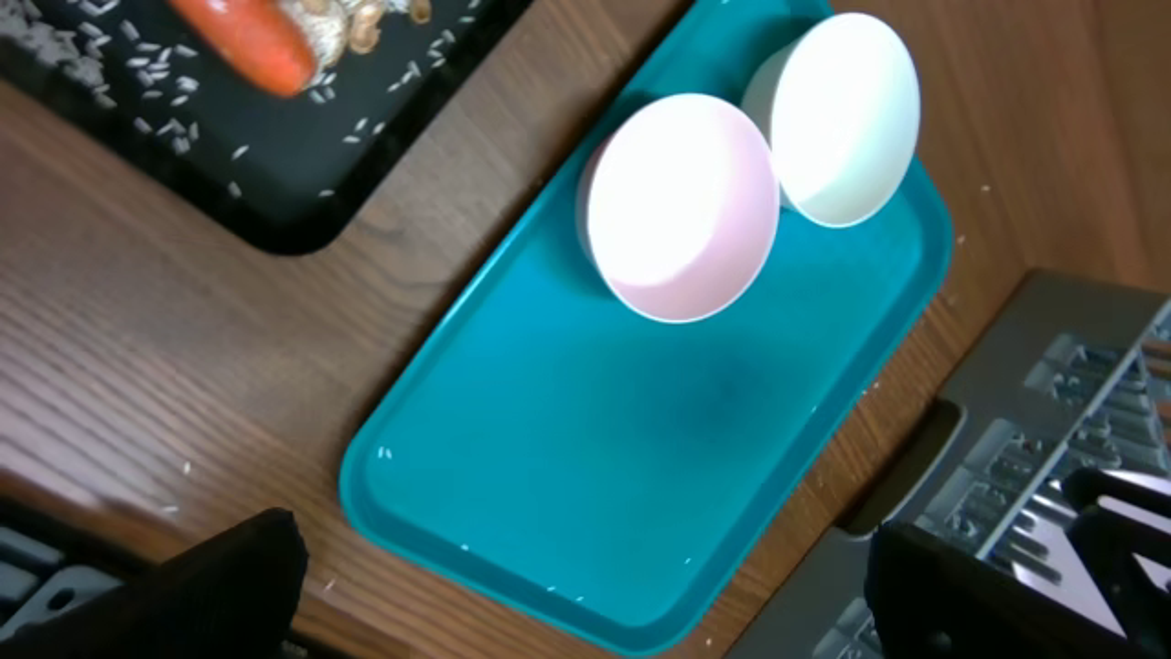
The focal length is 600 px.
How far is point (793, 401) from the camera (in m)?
0.455
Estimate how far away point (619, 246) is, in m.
0.347
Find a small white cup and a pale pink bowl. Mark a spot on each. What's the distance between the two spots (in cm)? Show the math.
Small white cup: at (831, 99), depth ≈ 37.4 cm
Pale pink bowl: at (681, 194), depth ≈ 35.1 cm
Difference across the image ≈ 11.9 cm
Depth difference = 37.4 − 35.1 = 2.3 cm
Distance = √(difference across the image² + depth difference²) = √(11.9² + 2.3²) = 12.1 cm
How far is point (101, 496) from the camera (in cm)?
27.5
